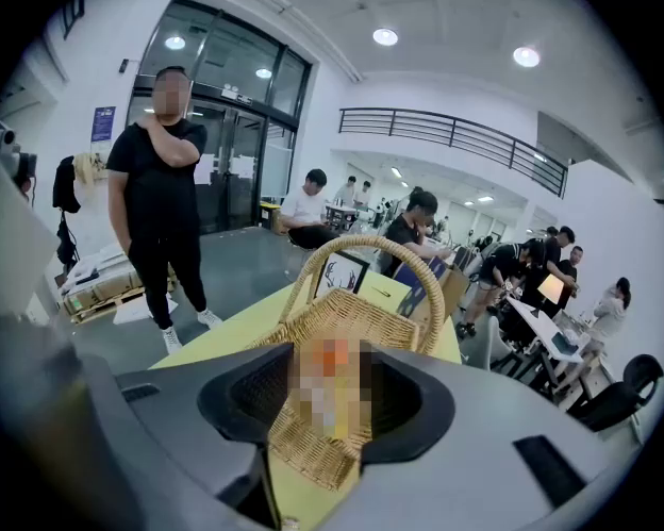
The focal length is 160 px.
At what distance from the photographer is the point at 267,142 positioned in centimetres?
291.7

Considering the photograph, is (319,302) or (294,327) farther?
(319,302)

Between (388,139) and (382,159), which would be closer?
(388,139)

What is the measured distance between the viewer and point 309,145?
338.3 cm

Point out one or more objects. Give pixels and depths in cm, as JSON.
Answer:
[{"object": "basket", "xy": [339, 310], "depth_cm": 25.7}]

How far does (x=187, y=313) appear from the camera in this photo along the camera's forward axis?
1.109 m

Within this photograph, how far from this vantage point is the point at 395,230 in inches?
48.77

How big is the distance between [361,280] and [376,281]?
330mm

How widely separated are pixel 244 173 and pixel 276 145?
43.68 inches

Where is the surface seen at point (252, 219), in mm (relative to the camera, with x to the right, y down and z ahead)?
(-1834, -1069, 3438)

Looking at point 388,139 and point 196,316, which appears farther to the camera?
point 388,139

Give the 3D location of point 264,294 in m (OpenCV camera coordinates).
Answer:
(-0.740, 0.316, 1.673)

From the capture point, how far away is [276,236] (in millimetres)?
3254

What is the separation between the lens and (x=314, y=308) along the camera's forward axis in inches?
9.11

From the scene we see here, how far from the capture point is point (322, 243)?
1.549 metres

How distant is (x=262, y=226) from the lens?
3622mm

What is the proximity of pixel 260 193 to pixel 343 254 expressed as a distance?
357.6 cm

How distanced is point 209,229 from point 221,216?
0.362 metres
